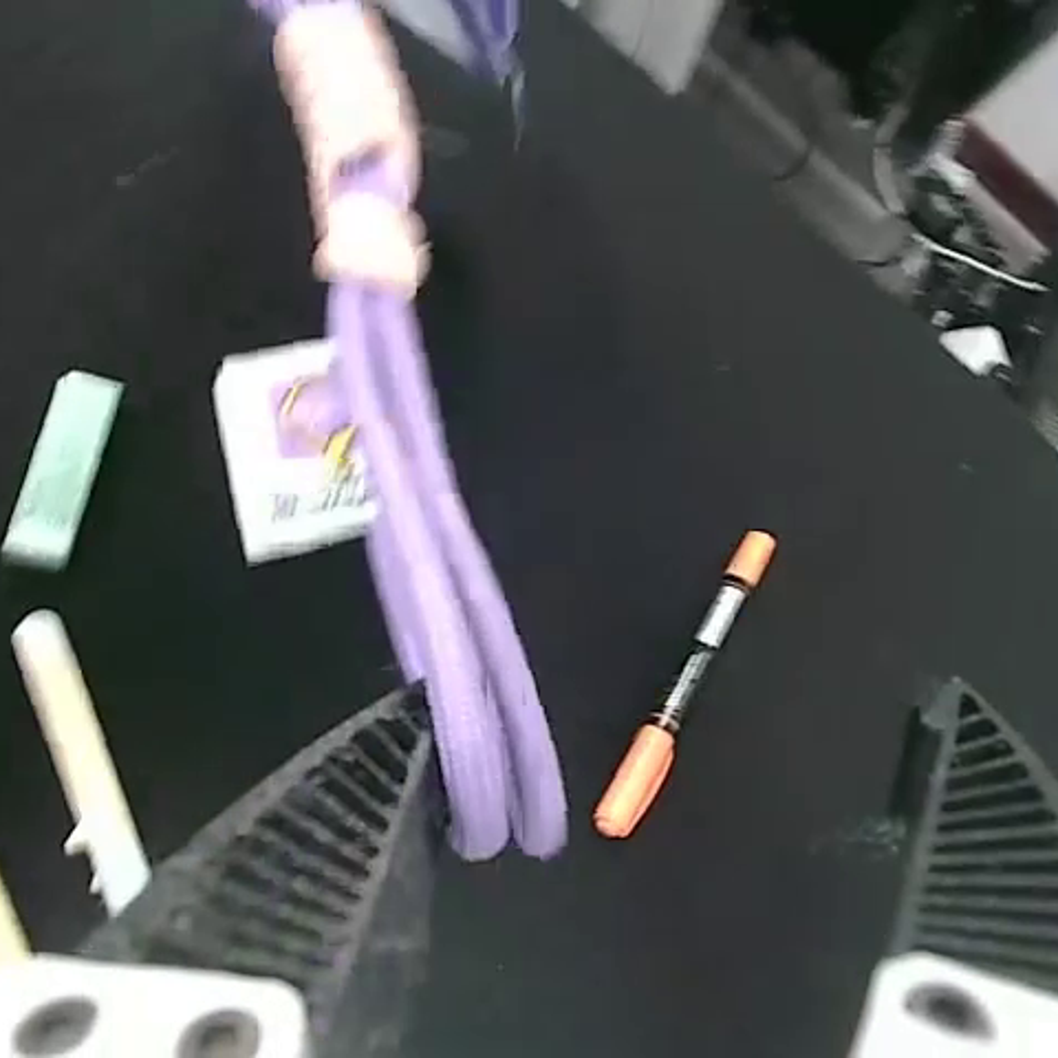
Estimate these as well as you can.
Operator: Which of the black-and-white barrel at [691, 686] or the black bench at [796, 331] is the shorter distance from the camera?
Robot: The black-and-white barrel sits closer.
Operator: I'd like the distance from the camera to the mint-green eraser block at [65, 463].
Robot: Approximately 30.6 cm.
Operator: Can you estimate how long the mint-green eraser block at [65, 463] is?
Robot: It comes to about 6.3 cm.
